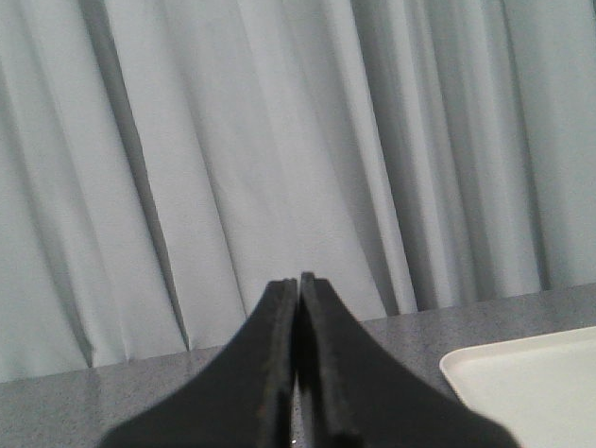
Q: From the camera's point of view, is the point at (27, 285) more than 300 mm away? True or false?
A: True.
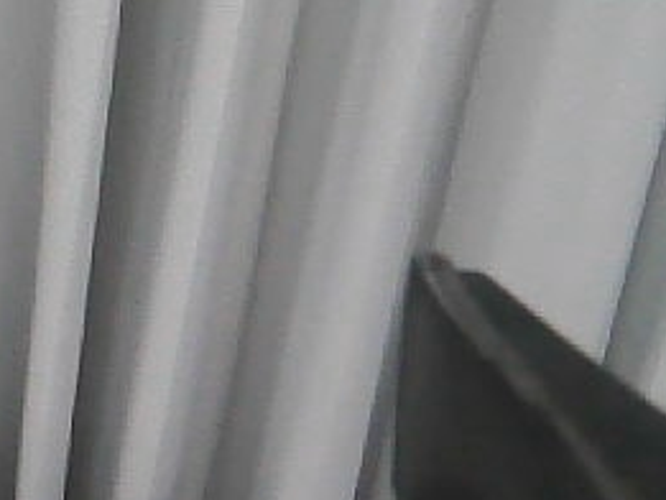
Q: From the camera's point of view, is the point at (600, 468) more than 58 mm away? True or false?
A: True.
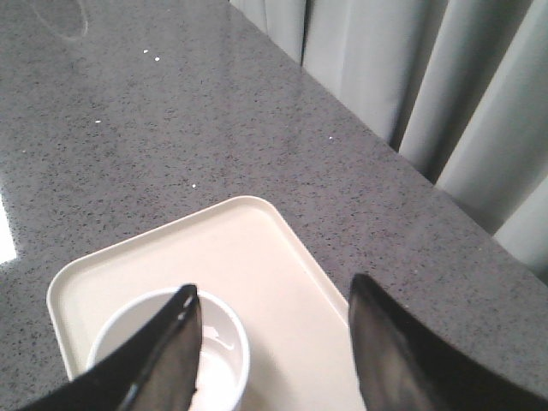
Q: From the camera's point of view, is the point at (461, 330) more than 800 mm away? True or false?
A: False.
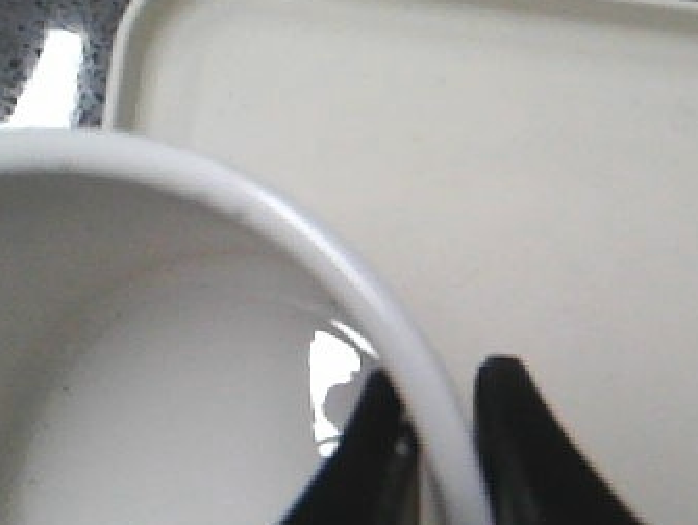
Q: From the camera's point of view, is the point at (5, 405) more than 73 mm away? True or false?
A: True.
